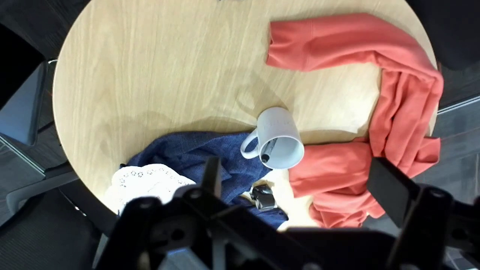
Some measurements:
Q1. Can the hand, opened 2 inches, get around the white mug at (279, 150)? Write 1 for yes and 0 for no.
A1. 0

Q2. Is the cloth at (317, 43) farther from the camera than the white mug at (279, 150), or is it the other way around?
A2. white mug

